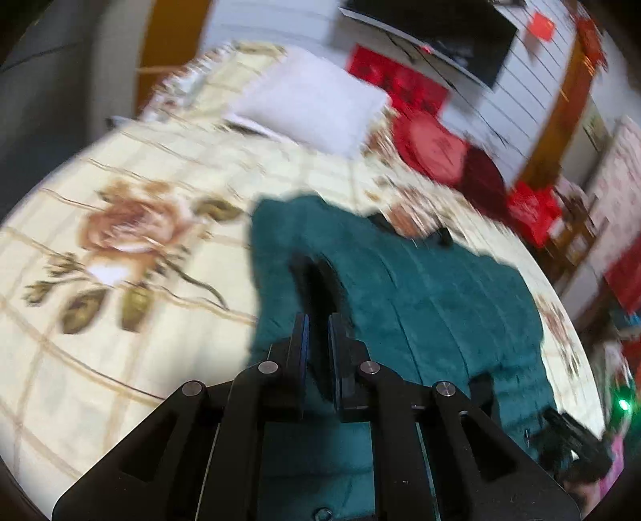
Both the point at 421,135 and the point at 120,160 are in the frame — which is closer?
the point at 120,160

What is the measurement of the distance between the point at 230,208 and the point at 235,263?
10.2 centimetres

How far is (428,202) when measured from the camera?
602 mm

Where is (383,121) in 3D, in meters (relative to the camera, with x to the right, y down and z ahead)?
(0.263, -0.574, 0.867)

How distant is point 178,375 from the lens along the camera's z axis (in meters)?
0.154

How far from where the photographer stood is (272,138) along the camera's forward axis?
1.881 feet

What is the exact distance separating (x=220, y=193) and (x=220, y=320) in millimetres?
209

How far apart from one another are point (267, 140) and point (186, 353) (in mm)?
535

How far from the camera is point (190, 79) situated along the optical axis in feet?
1.746

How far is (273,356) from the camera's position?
80mm

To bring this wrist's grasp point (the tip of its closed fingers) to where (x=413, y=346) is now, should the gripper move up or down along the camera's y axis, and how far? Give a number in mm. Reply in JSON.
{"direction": "down", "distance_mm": 25}

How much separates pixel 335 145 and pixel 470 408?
680 mm

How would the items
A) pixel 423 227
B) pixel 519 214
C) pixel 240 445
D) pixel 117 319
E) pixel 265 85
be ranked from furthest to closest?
pixel 519 214 > pixel 265 85 > pixel 423 227 > pixel 117 319 > pixel 240 445

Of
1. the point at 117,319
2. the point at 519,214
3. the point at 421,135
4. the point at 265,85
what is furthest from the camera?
the point at 519,214

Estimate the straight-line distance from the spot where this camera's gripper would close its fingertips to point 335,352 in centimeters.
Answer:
5.1

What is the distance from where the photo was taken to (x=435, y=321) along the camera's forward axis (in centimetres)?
18.2

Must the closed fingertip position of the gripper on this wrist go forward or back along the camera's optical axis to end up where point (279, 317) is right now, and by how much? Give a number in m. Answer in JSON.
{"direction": "forward", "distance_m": 0.032}

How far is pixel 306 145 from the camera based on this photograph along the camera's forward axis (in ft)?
1.991

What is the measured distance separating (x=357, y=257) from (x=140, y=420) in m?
0.223

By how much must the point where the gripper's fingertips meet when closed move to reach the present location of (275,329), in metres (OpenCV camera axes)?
(-0.029, 0.009, 0.028)

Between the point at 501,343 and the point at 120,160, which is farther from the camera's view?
the point at 120,160

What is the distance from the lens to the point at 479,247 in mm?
525

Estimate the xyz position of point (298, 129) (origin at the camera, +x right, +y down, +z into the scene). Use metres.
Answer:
(-0.054, -0.353, 0.588)

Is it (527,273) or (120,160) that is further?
(527,273)

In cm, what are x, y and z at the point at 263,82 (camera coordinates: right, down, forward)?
(-15.5, -51.0, 55.2)

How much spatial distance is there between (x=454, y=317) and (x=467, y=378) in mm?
57

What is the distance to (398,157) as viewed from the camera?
0.922 m
